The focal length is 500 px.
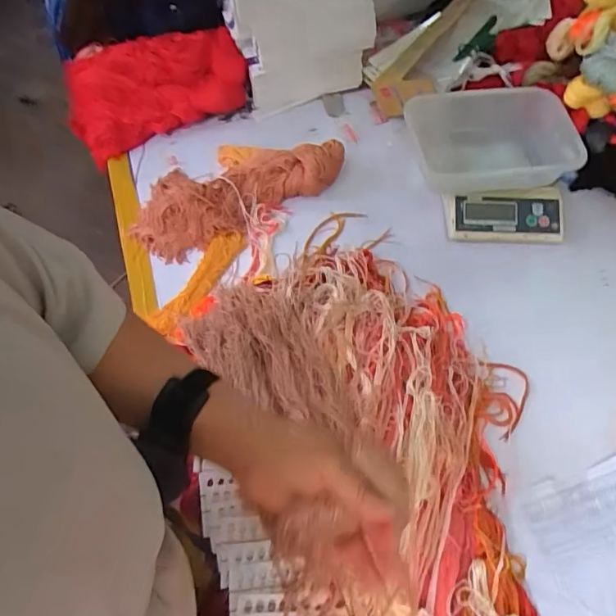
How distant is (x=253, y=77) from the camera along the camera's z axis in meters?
1.030

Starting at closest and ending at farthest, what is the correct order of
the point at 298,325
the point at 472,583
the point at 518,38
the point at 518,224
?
the point at 472,583
the point at 298,325
the point at 518,224
the point at 518,38

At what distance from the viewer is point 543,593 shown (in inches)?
24.86

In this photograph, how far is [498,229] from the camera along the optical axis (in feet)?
2.924

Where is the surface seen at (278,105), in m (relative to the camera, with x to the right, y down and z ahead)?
(-0.063, -0.436, 1.077)

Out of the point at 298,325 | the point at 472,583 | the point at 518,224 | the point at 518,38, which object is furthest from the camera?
the point at 518,38

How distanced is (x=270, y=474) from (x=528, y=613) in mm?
457

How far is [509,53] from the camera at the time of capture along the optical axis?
3.297 ft

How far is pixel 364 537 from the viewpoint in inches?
14.62

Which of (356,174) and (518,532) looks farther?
(356,174)

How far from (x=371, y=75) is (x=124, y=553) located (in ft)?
3.366

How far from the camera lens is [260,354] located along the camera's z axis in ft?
2.348

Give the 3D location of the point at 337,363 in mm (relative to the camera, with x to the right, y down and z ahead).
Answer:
(44, 81, 729)

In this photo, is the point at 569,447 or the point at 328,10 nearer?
the point at 569,447

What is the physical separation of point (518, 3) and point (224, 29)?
61.3 cm

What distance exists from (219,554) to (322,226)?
1.832ft

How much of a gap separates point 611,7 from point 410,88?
34.7 cm

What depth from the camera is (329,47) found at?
38.84 inches

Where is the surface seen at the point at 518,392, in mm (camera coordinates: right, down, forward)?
(321, 130, 766)

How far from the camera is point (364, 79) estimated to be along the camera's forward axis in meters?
1.074

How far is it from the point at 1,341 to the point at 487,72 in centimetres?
103.8

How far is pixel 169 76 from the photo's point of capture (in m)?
1.032

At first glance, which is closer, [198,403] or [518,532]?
[198,403]
